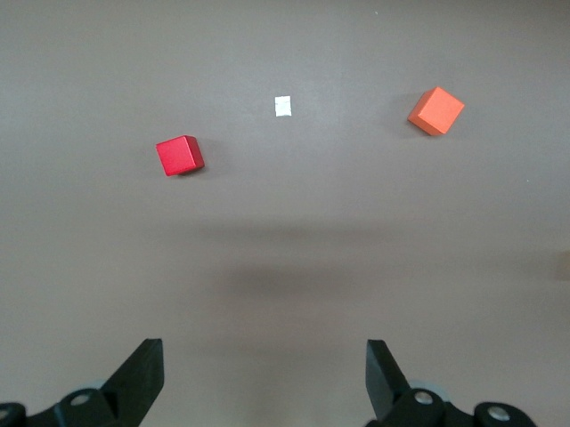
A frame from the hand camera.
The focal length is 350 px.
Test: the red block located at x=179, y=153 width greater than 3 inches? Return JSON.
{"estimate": false}
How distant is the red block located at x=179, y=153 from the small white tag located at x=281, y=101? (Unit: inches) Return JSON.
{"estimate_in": 7.0}
